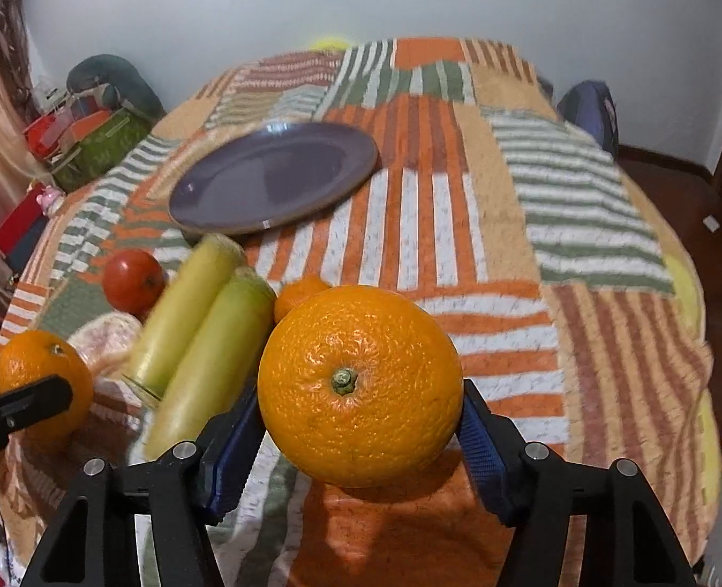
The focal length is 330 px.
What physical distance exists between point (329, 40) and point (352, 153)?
46.51 inches

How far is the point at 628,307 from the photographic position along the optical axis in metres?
0.156

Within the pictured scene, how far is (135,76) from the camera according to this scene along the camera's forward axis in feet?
3.409

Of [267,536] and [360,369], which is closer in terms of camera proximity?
[360,369]

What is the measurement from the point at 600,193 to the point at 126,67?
5.888ft

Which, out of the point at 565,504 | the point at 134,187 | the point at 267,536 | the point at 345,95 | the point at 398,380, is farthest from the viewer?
the point at 345,95

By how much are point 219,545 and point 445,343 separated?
0.129 m

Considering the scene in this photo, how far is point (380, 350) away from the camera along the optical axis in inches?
3.36

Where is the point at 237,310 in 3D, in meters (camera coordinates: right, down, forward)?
(-0.062, 0.008, 0.159)

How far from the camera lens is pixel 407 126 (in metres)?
0.315

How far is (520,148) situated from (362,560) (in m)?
0.323

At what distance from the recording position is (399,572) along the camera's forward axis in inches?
3.79

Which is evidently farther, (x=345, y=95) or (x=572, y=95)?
(x=572, y=95)

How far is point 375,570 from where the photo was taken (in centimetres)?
9.8

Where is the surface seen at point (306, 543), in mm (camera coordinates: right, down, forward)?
(-23, 104, 108)

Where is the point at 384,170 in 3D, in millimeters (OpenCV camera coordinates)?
(19, -98, 253)

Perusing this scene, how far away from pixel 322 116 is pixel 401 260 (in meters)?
0.286

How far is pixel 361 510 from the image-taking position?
0.386ft

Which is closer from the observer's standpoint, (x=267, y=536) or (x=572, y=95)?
(x=267, y=536)

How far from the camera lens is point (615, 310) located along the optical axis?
15.5 cm

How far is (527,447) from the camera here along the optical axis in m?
0.070

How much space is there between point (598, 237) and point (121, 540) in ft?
0.930

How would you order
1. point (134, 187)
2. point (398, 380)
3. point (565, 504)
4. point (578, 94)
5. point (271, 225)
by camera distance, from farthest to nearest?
1. point (578, 94)
2. point (134, 187)
3. point (271, 225)
4. point (398, 380)
5. point (565, 504)
